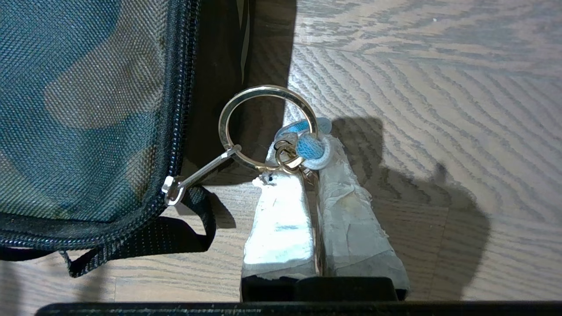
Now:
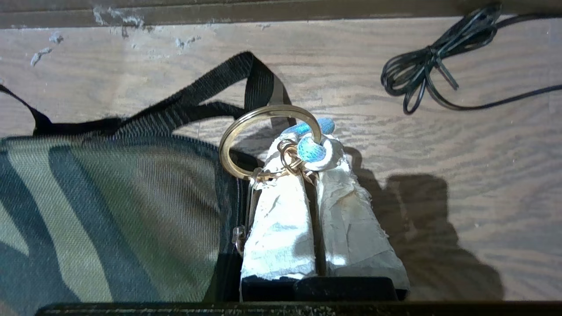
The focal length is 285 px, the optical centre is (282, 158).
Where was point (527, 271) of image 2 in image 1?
[467, 67]
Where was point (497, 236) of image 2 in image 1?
[449, 35]
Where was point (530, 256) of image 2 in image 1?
[472, 53]
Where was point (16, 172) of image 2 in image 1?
out of view
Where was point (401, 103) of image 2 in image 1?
out of view
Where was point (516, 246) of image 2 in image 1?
[463, 44]
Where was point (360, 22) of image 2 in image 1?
out of view
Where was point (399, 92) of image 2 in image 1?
out of view
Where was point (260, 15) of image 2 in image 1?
out of view
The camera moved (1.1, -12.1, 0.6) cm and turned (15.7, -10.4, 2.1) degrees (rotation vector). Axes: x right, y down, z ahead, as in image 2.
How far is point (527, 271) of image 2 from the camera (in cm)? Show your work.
In image 1: (467, 67)
Lens distortion: small
With the camera's turn undone = (467, 67) rotated by (-15.7, 10.4, -2.1) degrees = (535, 133)
Parallax in y = 133 - 271 = -138 px
Pixels from centre = 133 - 158 = -25 px
Depth = (focal length * move down - pixels from centre * move ahead) / parallax = (285 * (-12.1) - (-25) * 0.6) / (-138) = (-3448.5 - (-15)) / (-138) = -3433.5 / (-138) = 24.9 cm
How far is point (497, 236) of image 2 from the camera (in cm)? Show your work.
In image 1: (449, 35)
Lens distortion: small
With the camera's turn undone = (449, 35) rotated by (-15.7, 10.4, -2.1) degrees = (505, 103)
Parallax in y = 103 - 236 = -133 px
Pixels from centre = 103 - 158 = -55 px
Depth = (focal length * move down - pixels from centre * move ahead) / parallax = (285 * (-12.1) - (-55) * 0.6) / (-133) = (-3448.5 - (-33)) / (-133) = -3415.5 / (-133) = 25.7 cm
